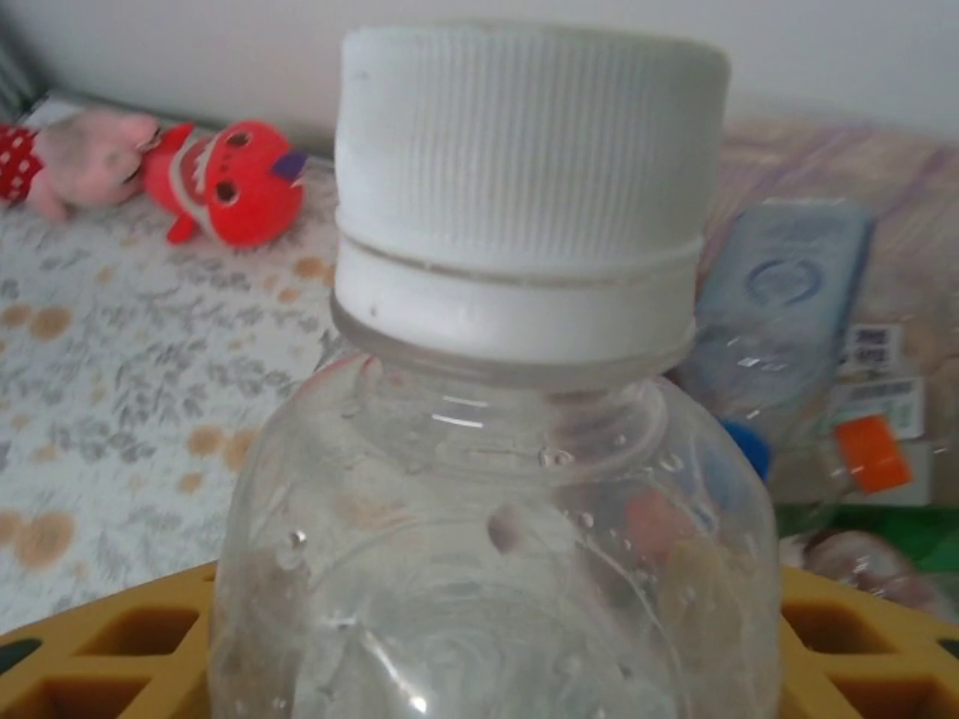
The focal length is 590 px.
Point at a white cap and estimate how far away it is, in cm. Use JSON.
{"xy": [525, 165], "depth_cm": 5.5}
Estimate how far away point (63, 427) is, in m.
0.53
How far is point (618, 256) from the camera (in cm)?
6.0
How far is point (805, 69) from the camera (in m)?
0.45
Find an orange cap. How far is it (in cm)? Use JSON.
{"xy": [877, 465], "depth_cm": 23.8}
